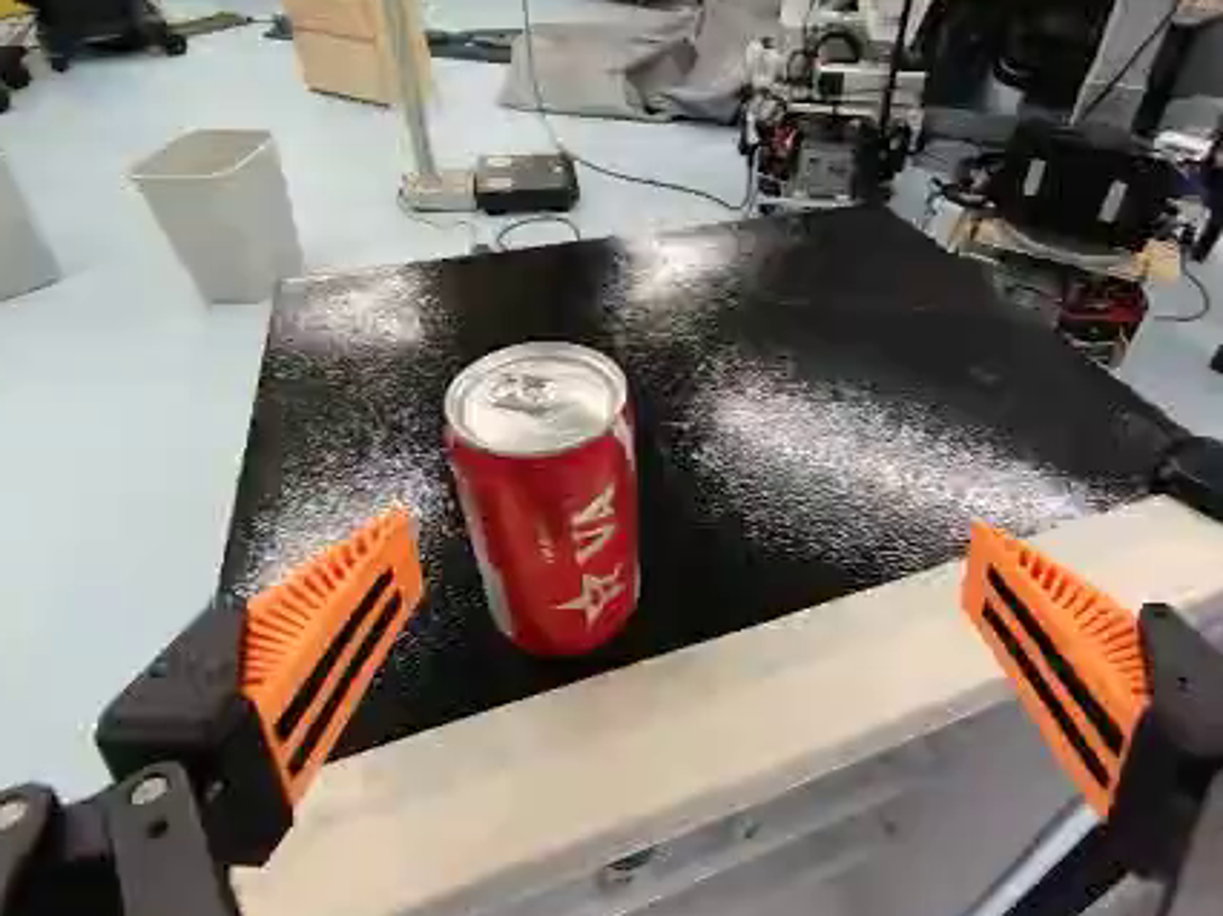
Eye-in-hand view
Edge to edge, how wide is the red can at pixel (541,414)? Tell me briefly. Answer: Looks like 5.4 cm.
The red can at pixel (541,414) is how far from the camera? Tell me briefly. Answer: Approximately 20.7 cm.
